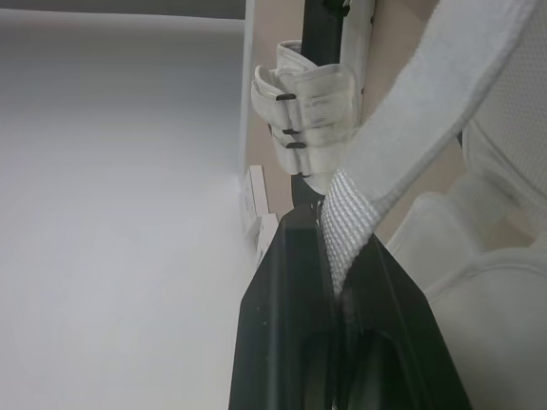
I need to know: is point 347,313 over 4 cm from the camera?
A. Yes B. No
A.
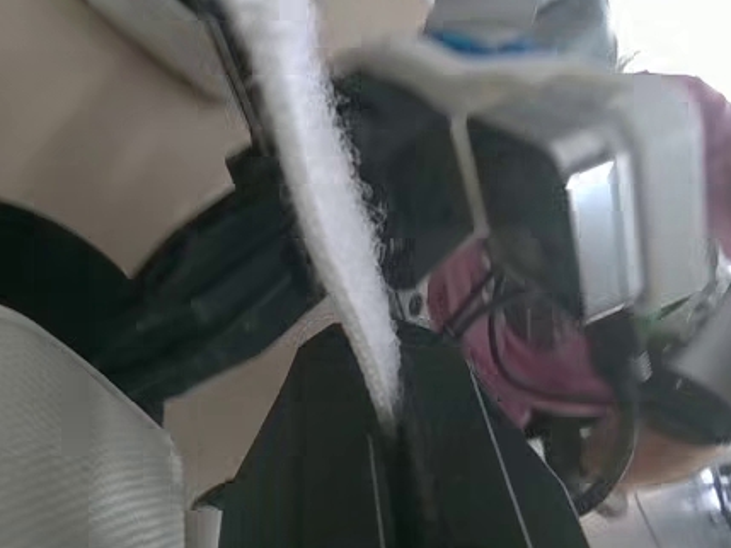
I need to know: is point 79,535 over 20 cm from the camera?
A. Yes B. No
B.
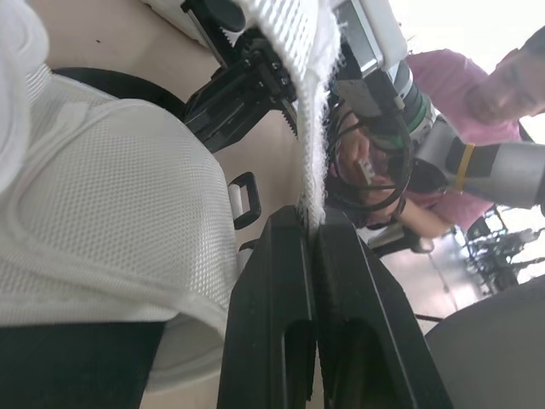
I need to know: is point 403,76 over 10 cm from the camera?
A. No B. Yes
B.
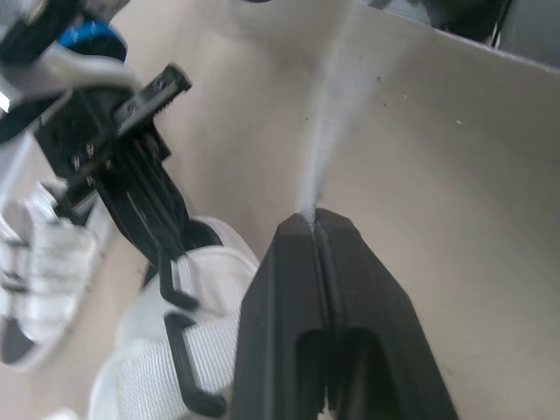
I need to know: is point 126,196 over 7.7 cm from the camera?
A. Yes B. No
A.
